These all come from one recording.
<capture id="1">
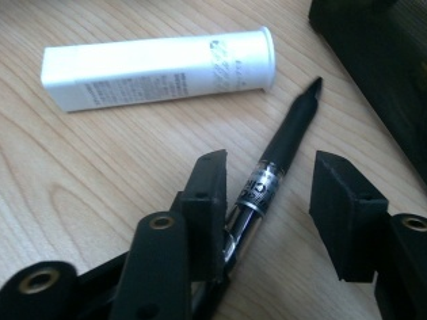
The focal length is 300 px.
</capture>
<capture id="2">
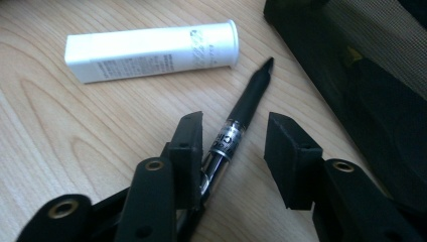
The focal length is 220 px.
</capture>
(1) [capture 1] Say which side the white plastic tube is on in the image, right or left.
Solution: left
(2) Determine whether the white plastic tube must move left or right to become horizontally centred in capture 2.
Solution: right
